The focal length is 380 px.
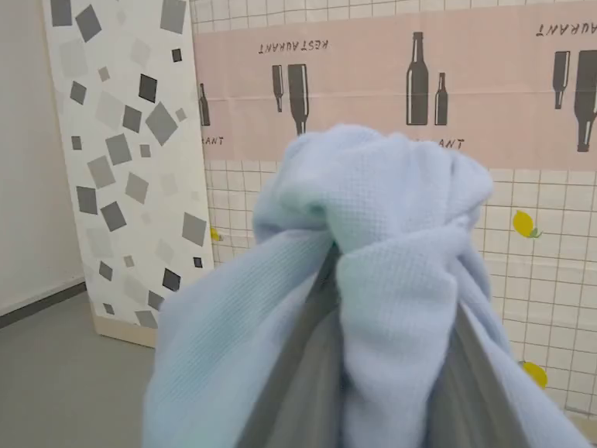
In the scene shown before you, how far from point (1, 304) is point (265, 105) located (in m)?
1.363

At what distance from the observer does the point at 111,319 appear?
1418 mm

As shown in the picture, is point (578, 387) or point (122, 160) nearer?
point (578, 387)

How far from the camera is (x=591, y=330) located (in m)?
0.701

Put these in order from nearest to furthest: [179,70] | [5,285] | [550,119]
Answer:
1. [550,119]
2. [179,70]
3. [5,285]

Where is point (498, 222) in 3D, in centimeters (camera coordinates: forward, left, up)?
(73.9, -41.8, 0.4)

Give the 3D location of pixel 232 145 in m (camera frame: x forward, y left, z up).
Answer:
(0.992, 0.162, 0.200)

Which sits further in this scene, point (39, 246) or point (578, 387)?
point (39, 246)

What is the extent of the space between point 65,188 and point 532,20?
1777 millimetres

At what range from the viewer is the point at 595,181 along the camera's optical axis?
63.6cm

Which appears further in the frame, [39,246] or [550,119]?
[39,246]

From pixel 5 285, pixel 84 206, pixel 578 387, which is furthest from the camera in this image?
pixel 5 285

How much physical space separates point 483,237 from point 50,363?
4.555 feet

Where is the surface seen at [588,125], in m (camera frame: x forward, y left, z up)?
(0.624, -0.547, 0.187)

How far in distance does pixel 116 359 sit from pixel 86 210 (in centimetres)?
48.6

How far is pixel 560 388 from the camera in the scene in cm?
76.2

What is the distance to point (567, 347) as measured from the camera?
73.4cm

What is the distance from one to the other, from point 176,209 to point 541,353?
0.998 meters

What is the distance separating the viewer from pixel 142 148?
1130 millimetres

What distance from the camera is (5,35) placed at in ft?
4.721

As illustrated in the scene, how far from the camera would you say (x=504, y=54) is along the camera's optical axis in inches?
26.22

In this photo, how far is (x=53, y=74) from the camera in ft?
3.978

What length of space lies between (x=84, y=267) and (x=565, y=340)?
4.722ft
